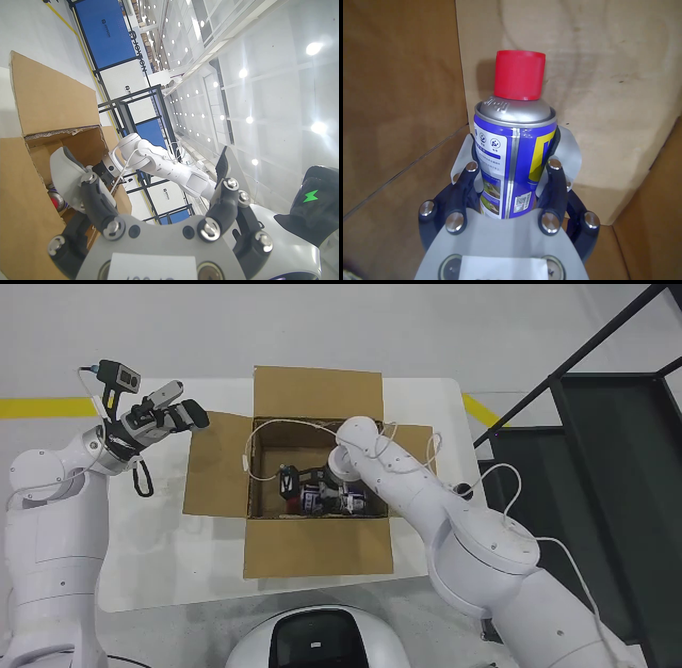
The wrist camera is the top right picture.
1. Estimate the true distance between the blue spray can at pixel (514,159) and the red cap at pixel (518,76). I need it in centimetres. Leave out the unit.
5.3
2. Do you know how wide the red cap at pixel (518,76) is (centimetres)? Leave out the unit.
3.3
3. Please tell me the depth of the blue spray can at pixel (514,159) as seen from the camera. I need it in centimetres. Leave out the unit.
8.5
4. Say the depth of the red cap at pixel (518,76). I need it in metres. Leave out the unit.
0.078
